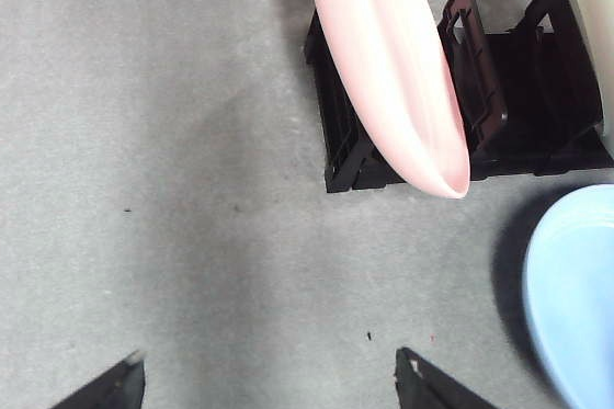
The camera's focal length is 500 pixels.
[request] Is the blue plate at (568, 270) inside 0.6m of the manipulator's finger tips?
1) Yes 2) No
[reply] 1
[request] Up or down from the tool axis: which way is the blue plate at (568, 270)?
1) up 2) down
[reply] 2
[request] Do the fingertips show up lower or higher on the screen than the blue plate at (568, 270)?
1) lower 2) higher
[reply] 1
